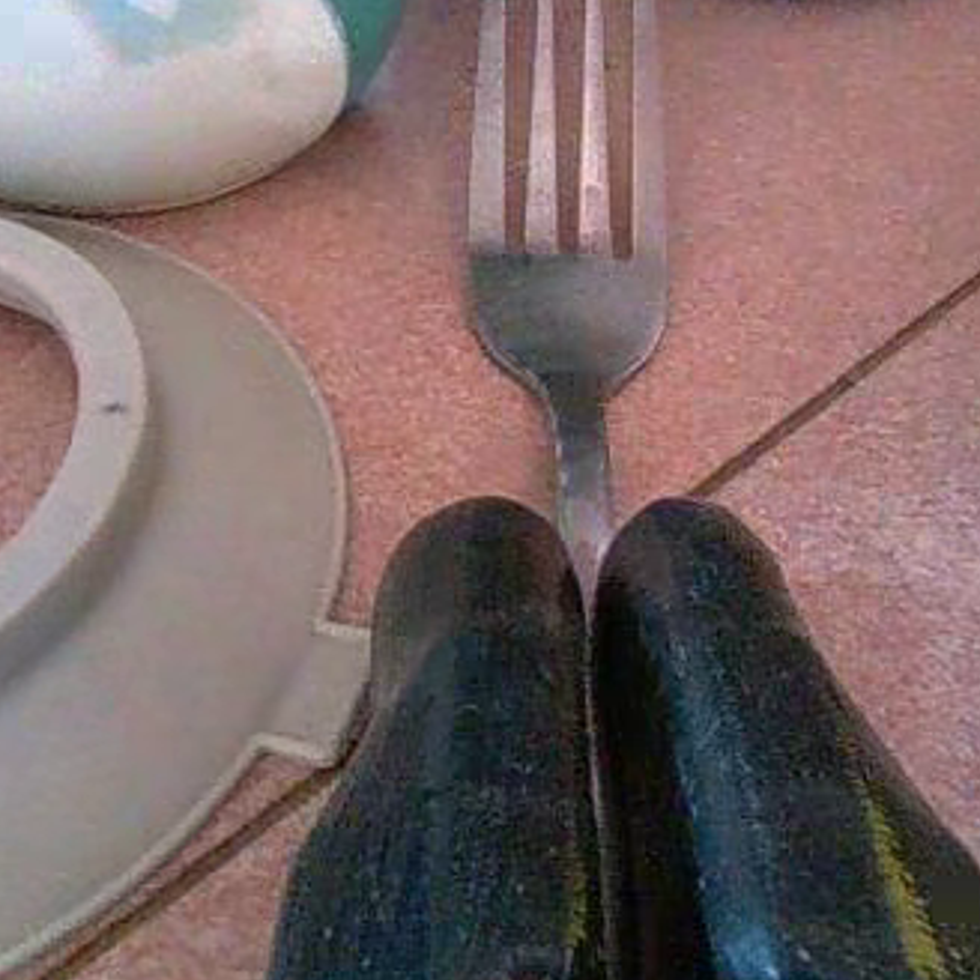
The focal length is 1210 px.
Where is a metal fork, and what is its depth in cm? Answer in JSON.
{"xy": [569, 309], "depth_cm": 14.3}
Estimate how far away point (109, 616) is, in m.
0.10
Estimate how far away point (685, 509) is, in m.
0.10
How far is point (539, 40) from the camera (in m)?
0.17
